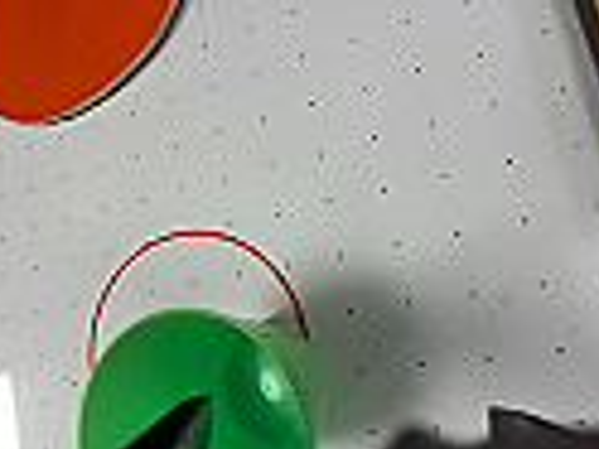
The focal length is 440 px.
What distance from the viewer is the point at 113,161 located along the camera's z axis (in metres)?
0.251

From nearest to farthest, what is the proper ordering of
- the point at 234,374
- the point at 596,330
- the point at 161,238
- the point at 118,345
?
the point at 118,345
the point at 596,330
the point at 234,374
the point at 161,238

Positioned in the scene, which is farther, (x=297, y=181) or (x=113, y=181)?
(x=113, y=181)

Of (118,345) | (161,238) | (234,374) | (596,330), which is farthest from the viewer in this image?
(161,238)

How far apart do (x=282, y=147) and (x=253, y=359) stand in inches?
4.14

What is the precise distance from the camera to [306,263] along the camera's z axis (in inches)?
8.17

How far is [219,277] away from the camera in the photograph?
0.220 meters

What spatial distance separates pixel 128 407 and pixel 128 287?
0.307ft

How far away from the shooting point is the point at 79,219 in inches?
9.98

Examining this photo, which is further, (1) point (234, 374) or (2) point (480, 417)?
(1) point (234, 374)

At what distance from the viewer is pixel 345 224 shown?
0.204m

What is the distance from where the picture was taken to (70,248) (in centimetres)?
25.3

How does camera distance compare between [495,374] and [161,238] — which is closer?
[495,374]

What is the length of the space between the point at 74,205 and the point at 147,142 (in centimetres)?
6.0

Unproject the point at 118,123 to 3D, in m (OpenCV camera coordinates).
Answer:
(-0.106, -0.060, 0.254)

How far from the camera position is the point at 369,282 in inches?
7.77

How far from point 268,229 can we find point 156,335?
0.082 meters

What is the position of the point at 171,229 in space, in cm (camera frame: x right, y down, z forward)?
(-6.9, 0.3, 23.3)

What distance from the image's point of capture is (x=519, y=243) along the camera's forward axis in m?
0.181

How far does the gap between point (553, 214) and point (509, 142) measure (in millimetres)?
35

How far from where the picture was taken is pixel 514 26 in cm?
19.3

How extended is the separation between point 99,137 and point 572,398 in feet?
0.878

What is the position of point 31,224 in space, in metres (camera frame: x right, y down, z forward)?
(-0.165, 0.000, 0.265)
